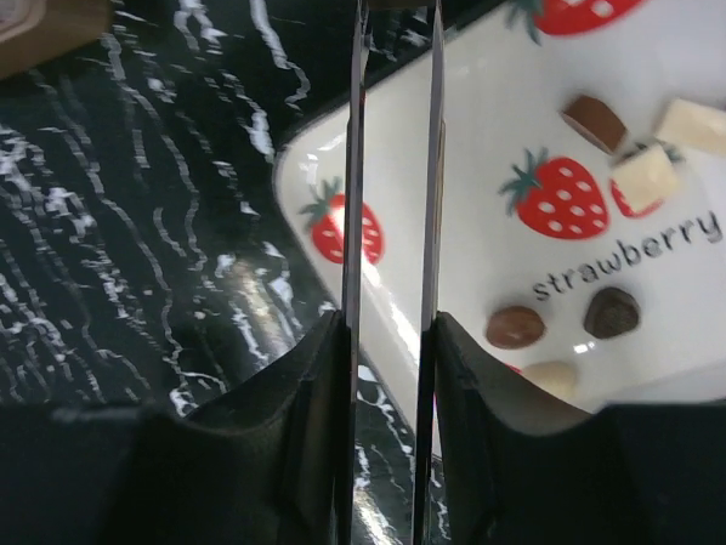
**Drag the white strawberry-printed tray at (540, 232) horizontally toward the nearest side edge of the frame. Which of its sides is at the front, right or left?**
Right

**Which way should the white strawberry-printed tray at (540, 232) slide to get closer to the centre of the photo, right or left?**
Left

